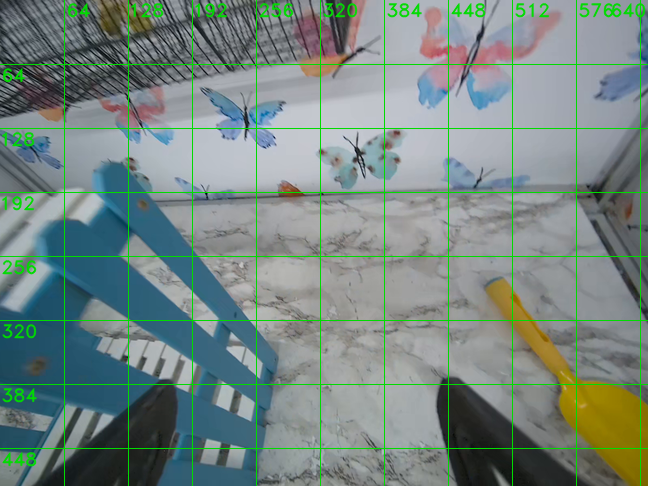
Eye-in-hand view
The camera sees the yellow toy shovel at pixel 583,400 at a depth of 286 millimeters.
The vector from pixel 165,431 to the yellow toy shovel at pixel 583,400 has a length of 370 millimeters.
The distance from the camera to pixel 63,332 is 104 millimeters.
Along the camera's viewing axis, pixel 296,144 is 481 millimeters out.
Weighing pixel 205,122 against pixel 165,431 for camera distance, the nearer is pixel 165,431.
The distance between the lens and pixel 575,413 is 280 millimeters.
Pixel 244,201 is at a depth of 560 millimeters.
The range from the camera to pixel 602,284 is 357 millimeters.
